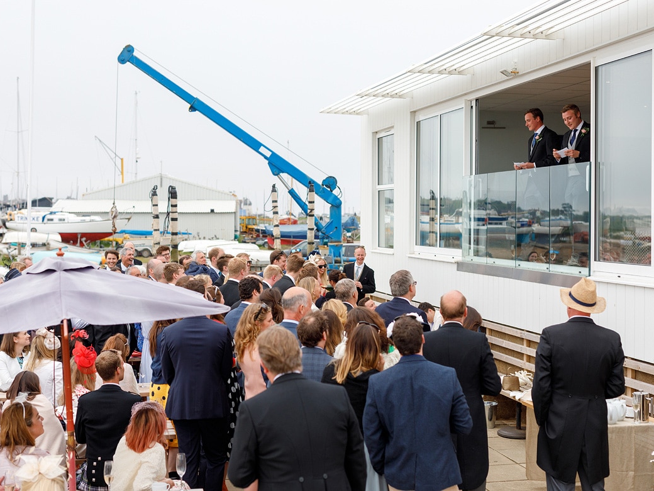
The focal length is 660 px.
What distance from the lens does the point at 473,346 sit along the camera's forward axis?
14.7 ft

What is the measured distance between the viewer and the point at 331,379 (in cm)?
416

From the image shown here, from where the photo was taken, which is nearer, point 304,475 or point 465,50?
point 304,475

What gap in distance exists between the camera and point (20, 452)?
4030 millimetres

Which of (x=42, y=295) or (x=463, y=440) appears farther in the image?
(x=463, y=440)

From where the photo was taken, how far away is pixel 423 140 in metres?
10.7

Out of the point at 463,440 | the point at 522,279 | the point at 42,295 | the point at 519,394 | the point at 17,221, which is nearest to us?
the point at 42,295

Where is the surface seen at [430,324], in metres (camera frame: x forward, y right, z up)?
(7.70, 1.21, -0.92)

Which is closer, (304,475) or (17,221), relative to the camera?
(304,475)

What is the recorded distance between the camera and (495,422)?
26.5 feet

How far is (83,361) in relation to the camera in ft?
18.3

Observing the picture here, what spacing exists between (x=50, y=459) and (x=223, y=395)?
1749 millimetres

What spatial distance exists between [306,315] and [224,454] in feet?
5.00

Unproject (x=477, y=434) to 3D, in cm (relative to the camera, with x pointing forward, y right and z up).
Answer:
(445, 101, -127)

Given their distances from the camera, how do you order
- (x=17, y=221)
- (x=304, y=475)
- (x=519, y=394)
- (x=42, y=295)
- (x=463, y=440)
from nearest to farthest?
1. (x=304, y=475)
2. (x=42, y=295)
3. (x=463, y=440)
4. (x=519, y=394)
5. (x=17, y=221)

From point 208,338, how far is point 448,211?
579 cm

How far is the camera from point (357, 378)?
13.5 ft

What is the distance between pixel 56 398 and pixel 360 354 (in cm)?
306

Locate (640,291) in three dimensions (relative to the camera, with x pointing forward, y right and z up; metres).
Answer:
(6.09, 2.88, -0.42)

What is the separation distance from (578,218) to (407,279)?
82.5 inches

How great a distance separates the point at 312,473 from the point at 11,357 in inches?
179

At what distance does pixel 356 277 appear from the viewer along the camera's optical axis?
439 inches

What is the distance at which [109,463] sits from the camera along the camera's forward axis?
374 cm
